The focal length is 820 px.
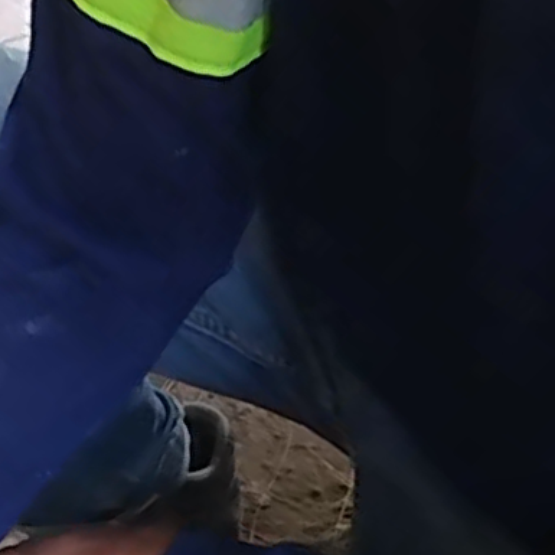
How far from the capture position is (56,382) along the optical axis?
1.168ft

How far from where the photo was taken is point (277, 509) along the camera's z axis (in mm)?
742

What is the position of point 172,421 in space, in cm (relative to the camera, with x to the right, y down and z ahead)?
(-7.9, 10.8, 60.7)

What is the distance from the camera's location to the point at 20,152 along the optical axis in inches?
13.53

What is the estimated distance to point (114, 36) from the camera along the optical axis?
298 millimetres

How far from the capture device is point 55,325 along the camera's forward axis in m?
0.348

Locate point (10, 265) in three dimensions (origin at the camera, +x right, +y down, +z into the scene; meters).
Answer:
(-0.112, -0.005, 0.339)

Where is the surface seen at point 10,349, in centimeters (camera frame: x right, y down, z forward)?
(-11.5, 3.0, 34.5)

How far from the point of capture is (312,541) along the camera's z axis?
0.702 metres

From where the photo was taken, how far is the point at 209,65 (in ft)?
0.964

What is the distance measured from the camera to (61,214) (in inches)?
13.06

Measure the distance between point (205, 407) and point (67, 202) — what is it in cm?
36.1

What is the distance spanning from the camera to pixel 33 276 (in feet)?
1.109
